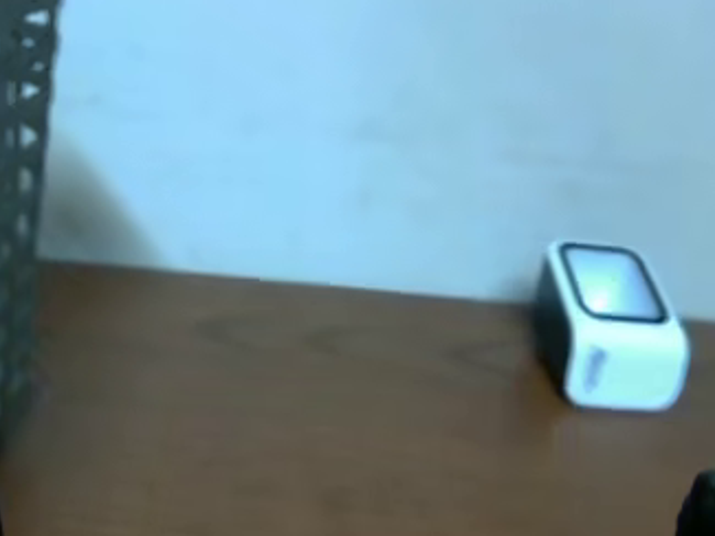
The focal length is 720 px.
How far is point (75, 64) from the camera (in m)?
0.543
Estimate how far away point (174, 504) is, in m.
0.384
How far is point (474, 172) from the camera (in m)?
0.601
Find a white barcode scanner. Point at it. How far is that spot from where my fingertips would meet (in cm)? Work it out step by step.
Where the fingertips would meet: pixel (328, 509), depth ≈ 9.5 cm
White barcode scanner: pixel (610, 339), depth ≈ 49.9 cm
Forward = object depth − fingertip depth = 49.9 − 9.5 = 40.4 cm
Right of the fingertips ≈ 19.3 cm
Down from the fingertips ≈ 2.4 cm
Total distance = √(forward² + right² + down²) = √(40.4² + 19.3² + 2.4²) = 44.8 cm
